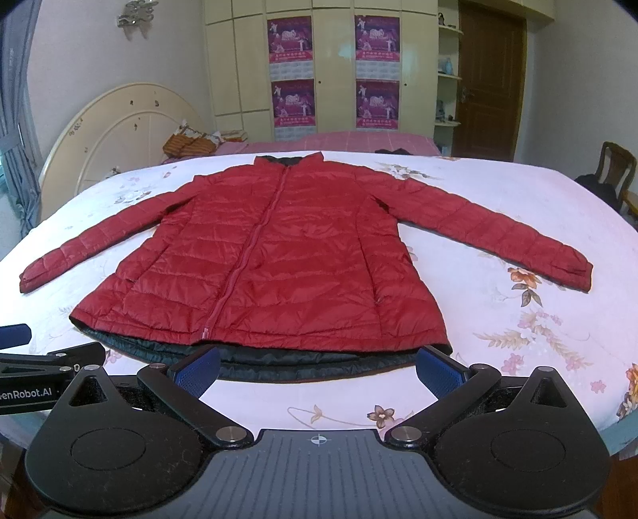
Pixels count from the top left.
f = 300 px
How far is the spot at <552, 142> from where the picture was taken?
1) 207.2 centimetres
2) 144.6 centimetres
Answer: 1) 207.2 centimetres
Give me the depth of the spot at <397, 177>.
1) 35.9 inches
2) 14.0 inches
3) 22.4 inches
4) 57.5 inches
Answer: 3) 22.4 inches
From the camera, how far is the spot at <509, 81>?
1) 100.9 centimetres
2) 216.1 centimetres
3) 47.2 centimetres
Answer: 2) 216.1 centimetres
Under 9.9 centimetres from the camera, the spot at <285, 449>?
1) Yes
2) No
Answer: 1) Yes
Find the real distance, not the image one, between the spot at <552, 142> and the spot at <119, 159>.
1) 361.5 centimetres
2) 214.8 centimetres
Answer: 1) 361.5 centimetres
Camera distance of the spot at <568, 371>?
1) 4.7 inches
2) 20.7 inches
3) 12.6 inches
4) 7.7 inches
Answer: 4) 7.7 inches
